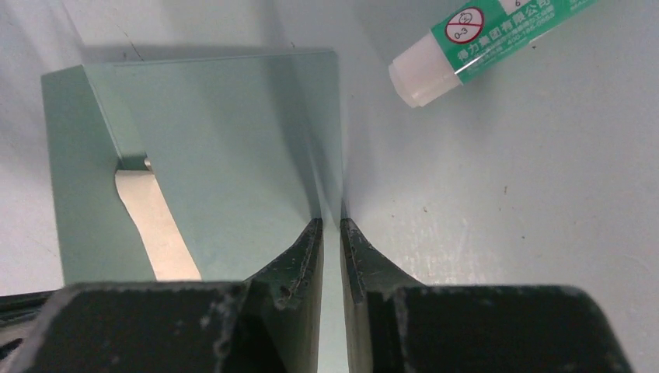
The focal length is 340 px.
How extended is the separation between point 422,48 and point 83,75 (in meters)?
0.142

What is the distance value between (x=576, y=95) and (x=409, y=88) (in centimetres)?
5.0

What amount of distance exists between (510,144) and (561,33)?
1.37 inches

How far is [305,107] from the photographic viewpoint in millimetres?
125

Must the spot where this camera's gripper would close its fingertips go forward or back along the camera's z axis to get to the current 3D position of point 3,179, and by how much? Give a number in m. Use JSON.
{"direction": "forward", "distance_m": 0.048}

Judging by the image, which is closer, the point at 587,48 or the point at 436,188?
the point at 587,48

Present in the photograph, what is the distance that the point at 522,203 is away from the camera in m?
0.121

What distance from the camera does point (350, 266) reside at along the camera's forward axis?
0.302 ft

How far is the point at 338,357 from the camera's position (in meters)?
0.192

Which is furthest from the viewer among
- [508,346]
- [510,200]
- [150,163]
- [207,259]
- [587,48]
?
[207,259]

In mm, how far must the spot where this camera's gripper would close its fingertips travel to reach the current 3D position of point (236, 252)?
56

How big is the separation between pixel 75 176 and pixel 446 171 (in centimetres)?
15.5

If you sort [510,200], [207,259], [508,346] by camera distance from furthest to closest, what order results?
[207,259] → [510,200] → [508,346]

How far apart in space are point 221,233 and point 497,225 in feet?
0.414

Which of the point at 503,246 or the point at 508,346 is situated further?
the point at 503,246

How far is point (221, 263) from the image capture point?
7.06 inches

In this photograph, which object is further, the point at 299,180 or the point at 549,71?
the point at 299,180

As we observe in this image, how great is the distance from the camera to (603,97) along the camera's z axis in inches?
3.89

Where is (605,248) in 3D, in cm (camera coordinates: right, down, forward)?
(9.9, 2.2, 12.0)

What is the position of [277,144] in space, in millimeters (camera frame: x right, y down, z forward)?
(-22, -17, 135)

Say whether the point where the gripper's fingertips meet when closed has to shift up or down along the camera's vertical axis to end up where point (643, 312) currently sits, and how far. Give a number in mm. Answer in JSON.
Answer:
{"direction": "down", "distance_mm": 31}

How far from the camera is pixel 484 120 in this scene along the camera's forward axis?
11.1cm

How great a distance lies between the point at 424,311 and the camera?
3.3 centimetres

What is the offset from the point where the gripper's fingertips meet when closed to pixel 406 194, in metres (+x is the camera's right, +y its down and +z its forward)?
(0.030, -0.014, -0.018)

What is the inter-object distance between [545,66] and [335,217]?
92 mm

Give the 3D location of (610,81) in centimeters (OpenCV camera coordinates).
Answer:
(8.1, -3.1, 9.7)

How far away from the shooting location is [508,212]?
124mm
